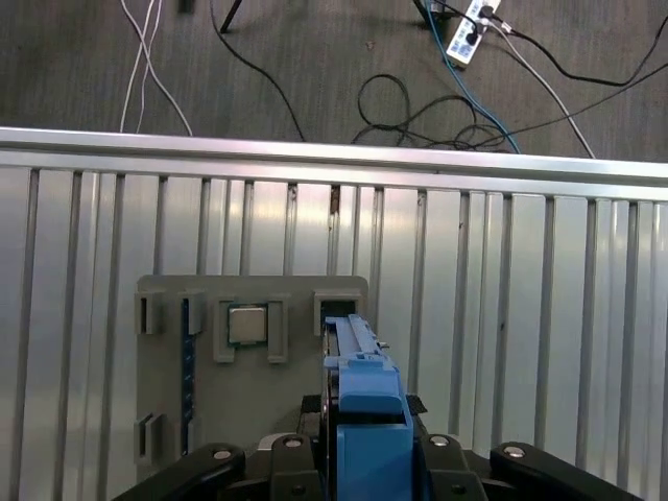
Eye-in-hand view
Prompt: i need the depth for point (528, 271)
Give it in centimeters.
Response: Roughly 38.1cm from the viewpoint.

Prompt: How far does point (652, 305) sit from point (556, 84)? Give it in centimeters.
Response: Best guess: 110.5cm.

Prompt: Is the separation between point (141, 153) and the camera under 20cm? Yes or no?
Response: no

